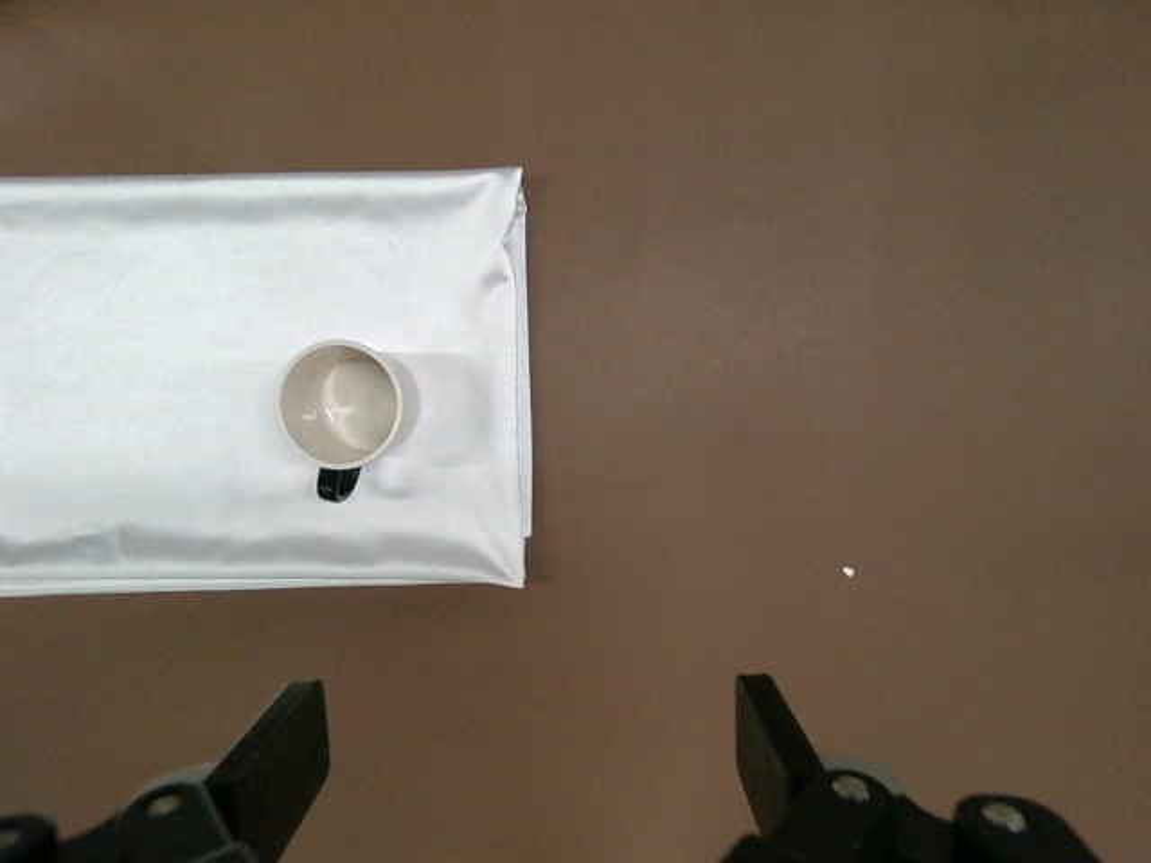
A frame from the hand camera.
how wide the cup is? around 96 millimeters
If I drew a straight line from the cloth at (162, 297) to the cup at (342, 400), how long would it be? around 177 millimeters
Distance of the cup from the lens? around 594 millimeters
